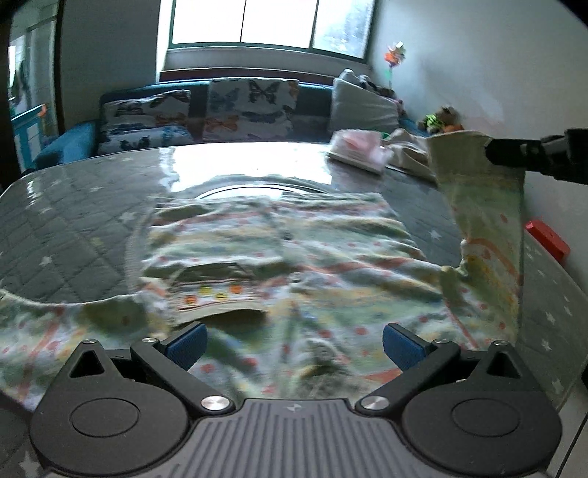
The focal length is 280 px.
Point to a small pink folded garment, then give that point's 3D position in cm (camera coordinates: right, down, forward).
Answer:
(358, 147), at (13.0, -22.6, 52.2)

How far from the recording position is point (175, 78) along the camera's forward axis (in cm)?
163.1

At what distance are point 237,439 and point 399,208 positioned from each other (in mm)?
435

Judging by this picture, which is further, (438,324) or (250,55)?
(250,55)

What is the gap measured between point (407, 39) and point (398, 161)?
7.677ft

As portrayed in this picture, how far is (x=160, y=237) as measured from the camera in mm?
284

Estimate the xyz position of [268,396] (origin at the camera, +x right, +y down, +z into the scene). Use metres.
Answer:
(-0.018, 0.091, 0.162)

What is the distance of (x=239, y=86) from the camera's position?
151.9 centimetres

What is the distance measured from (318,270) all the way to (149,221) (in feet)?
0.727

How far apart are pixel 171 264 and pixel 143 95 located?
1799mm

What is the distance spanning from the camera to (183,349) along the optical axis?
10.2 centimetres

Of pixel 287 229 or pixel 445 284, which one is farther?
pixel 287 229

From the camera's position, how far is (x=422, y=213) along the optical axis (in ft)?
1.399

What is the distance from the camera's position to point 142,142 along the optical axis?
4.300 ft

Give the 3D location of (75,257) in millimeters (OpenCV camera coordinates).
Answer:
(-261, 0, 245)

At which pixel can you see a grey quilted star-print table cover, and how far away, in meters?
(70, 235), 0.269 meters

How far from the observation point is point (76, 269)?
0.232m

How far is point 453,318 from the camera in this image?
24.4cm

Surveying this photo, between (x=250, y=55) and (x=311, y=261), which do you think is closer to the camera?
(x=311, y=261)
